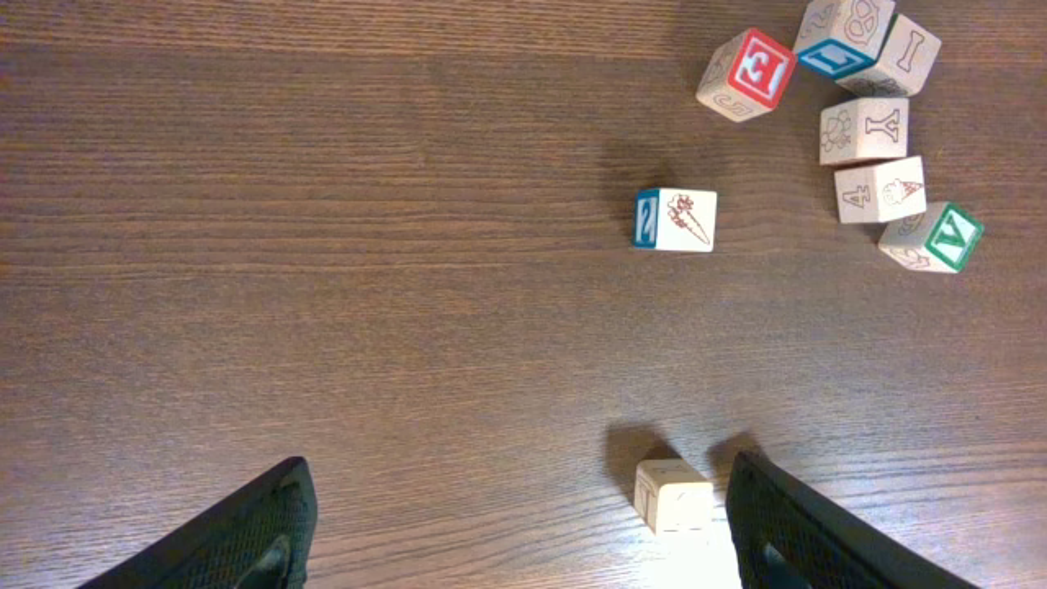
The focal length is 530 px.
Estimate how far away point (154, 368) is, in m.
0.25
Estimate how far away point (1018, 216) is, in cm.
33.6
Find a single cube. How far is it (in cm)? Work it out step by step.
Location: (674, 220)
Edges: (635, 217), (715, 222)
Size in pixels = √((715 − 635)² + (222 − 217)²) = 80 px
Physical size ≈ 4.0 cm
Distance from the camera = focal length × physical size ÷ size in pixels = 530 × 4.0 ÷ 80 = 26.5 cm
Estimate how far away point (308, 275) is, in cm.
25.9
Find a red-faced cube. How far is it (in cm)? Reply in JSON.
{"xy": [751, 74], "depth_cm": 25.7}
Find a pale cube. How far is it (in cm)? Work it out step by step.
Location: (674, 494)
Edges: (633, 498), (714, 492)
Size in pixels = √((714 − 633)² + (498 − 492)²) = 81 px
Physical size ≈ 4.4 cm
Distance from the camera = focal length × physical size ÷ size in pixels = 530 × 4.4 ÷ 81 = 28.8 cm
